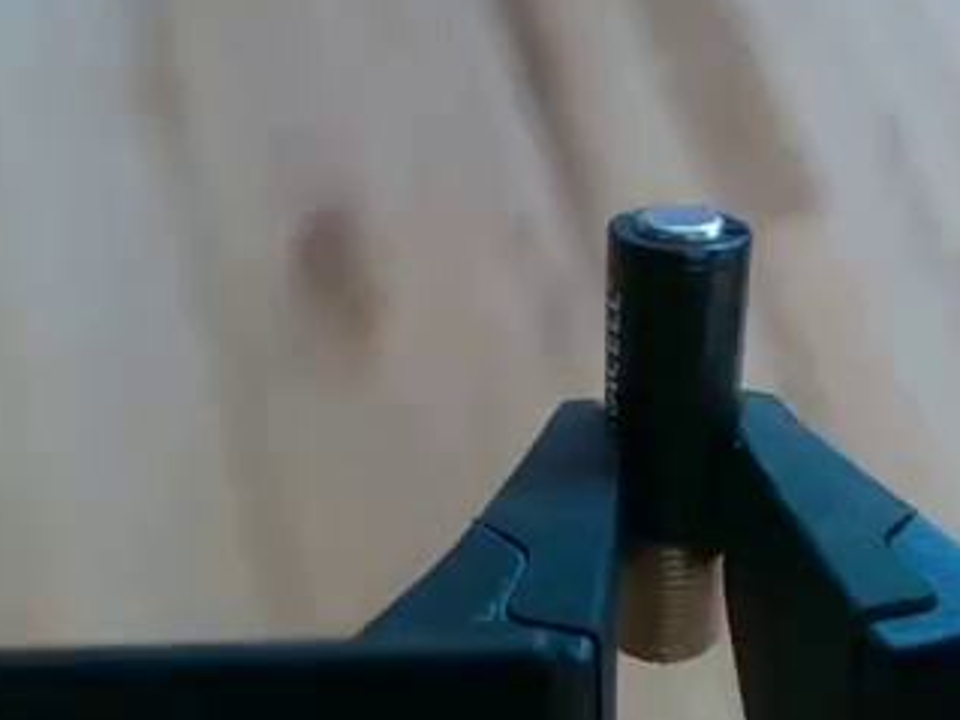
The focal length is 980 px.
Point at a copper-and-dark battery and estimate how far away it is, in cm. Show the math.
Location: (681, 245)
Endpoints: (663, 661), (681, 207)
Span in the image = sqrt((681 - 663)^2 + (661 - 207)^2) = 454 px
Actual span: about 4.6 cm
Distance from the camera = focal length * actual span / span in the image = 980 * 4.6 / 454 = 9.9 cm
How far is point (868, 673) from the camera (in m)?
0.06
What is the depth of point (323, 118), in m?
0.25
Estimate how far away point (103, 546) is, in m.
0.20
